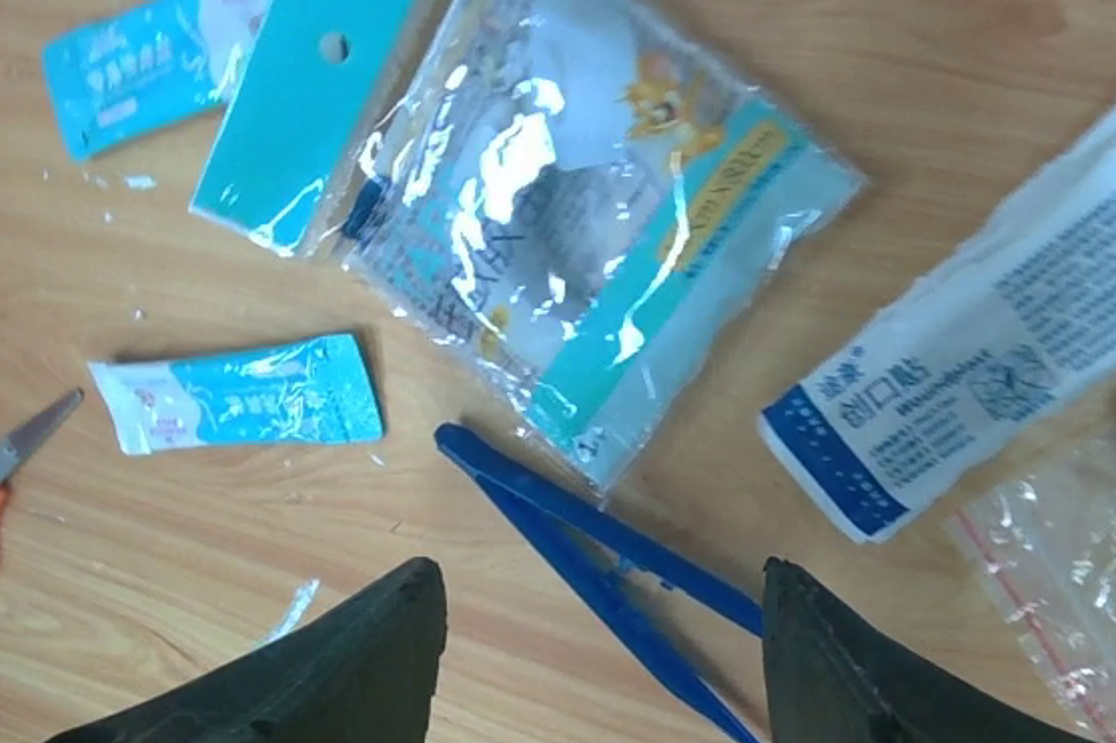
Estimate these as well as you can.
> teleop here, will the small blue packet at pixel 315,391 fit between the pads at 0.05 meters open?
Yep.
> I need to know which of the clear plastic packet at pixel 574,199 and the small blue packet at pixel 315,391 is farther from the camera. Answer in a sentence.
The small blue packet is further.
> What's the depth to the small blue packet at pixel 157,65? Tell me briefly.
Depth: 0.169 meters.
